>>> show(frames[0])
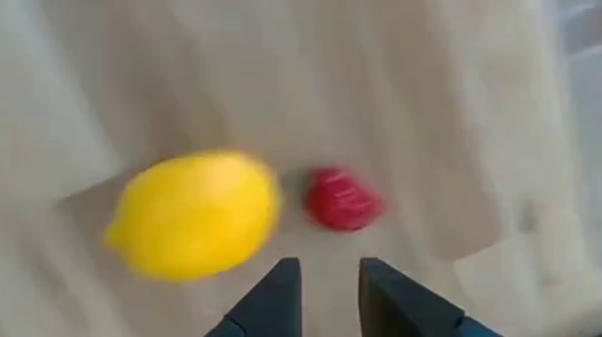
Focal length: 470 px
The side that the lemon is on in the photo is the left.
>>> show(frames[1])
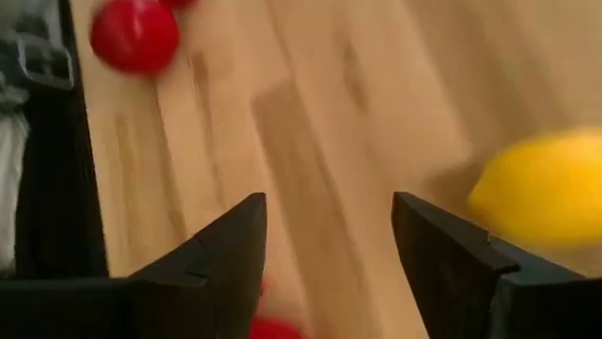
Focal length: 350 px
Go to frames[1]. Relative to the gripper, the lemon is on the right.
